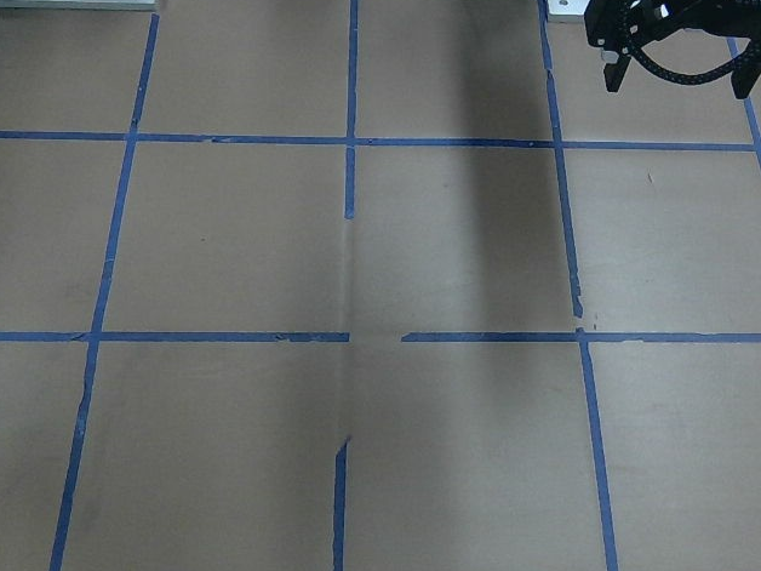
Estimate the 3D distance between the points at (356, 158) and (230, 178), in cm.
14.2
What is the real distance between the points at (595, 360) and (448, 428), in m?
0.17
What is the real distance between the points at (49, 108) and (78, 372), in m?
0.33
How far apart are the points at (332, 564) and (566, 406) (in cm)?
26.4
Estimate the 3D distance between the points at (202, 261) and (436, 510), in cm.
34.9
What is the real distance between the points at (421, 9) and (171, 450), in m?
0.61
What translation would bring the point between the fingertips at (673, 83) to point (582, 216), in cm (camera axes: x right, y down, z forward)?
0.2, 9.7, 33.7
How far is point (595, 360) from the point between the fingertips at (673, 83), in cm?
35.1
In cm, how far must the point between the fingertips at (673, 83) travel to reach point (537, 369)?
35.2
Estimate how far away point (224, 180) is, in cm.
93.8
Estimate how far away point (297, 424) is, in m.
0.81
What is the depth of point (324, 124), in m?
0.98
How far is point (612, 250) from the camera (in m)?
0.91
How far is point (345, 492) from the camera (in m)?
0.77
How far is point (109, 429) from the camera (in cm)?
79.7
